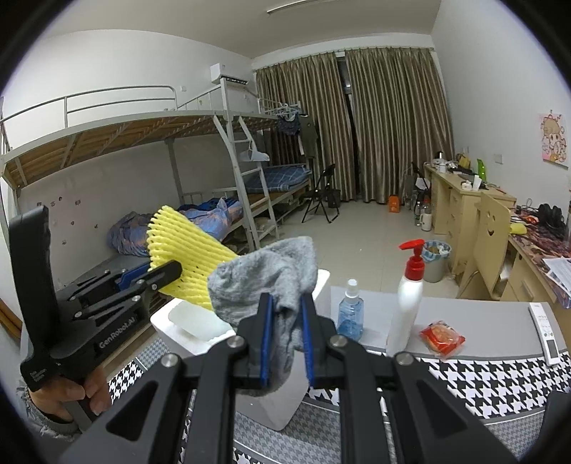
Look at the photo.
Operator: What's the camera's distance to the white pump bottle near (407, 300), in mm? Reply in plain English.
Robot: It's about 250 mm away.
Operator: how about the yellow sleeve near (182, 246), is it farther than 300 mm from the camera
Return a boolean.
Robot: False
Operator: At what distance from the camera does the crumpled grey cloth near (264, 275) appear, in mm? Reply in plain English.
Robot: It's about 132 mm away.
